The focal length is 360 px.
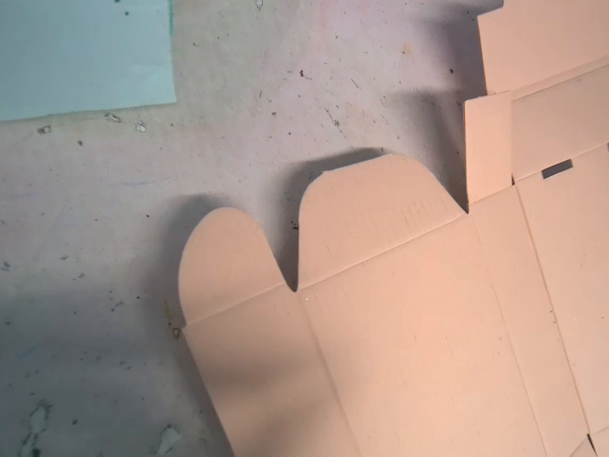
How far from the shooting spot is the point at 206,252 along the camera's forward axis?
0.13m

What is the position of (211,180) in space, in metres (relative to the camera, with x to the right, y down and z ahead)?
(-0.036, -0.017, 0.159)

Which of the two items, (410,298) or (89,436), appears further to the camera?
(410,298)

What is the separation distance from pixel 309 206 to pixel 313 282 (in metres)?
0.03

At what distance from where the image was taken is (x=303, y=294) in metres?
0.14

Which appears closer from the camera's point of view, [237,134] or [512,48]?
[237,134]

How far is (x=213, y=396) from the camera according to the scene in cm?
12.2

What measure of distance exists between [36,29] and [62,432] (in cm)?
11.1

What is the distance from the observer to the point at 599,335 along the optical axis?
18.9 centimetres

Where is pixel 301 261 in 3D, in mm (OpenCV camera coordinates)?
(-1, 13, 146)

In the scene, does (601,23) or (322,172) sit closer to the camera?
(322,172)

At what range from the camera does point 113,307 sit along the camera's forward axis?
0.13 meters

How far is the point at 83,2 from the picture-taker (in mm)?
123

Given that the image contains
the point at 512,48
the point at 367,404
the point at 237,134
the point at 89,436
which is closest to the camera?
the point at 89,436

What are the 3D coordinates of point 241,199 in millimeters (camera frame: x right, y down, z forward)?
(-25, -10, 161)

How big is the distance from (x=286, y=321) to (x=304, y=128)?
88 millimetres

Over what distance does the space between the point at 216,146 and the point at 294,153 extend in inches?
1.32

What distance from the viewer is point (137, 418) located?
0.12m

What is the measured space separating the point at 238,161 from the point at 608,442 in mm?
257

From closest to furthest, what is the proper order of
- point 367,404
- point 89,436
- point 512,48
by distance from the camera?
1. point 89,436
2. point 367,404
3. point 512,48

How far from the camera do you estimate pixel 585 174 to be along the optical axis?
0.20 m

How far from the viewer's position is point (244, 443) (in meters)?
0.12

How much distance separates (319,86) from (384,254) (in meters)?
0.09
